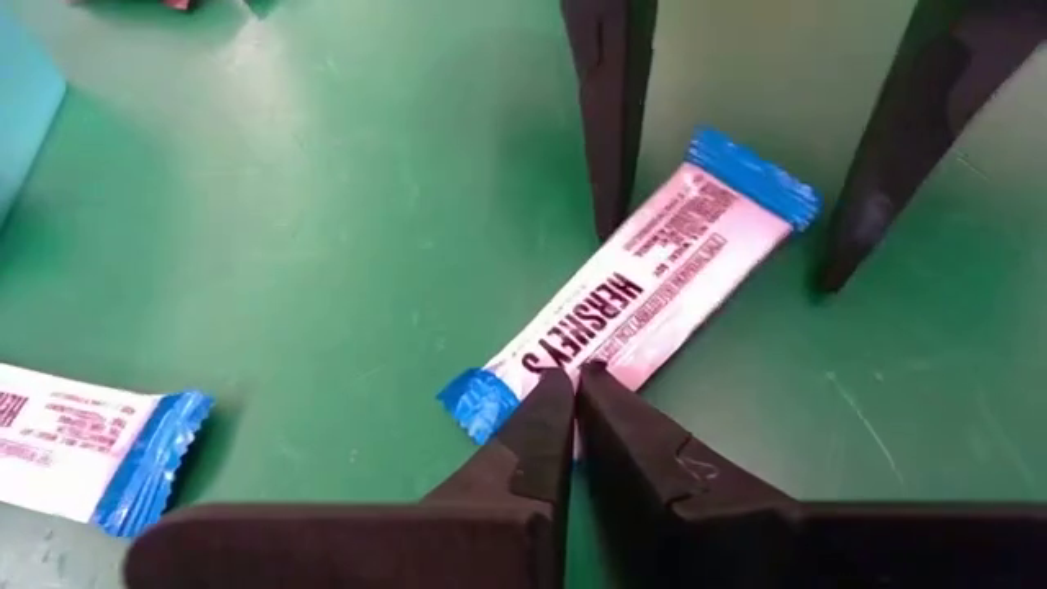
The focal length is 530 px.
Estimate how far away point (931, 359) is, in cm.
10.9
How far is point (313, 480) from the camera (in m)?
0.119
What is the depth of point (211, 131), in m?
0.192
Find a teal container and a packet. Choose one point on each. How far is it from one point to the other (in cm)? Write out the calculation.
Teal container: pixel (30, 79), depth: about 20.8 cm
Packet: pixel (728, 206), depth: about 12.7 cm
Difference in the image plane: about 25.4 cm
Depth difference = 20.8 - 12.7 = 8.1 cm
Distance = sqrt(difference in the image plane^2 + depth difference^2) = sqrt(25.4^2 + 8.1^2) = 26.7 cm
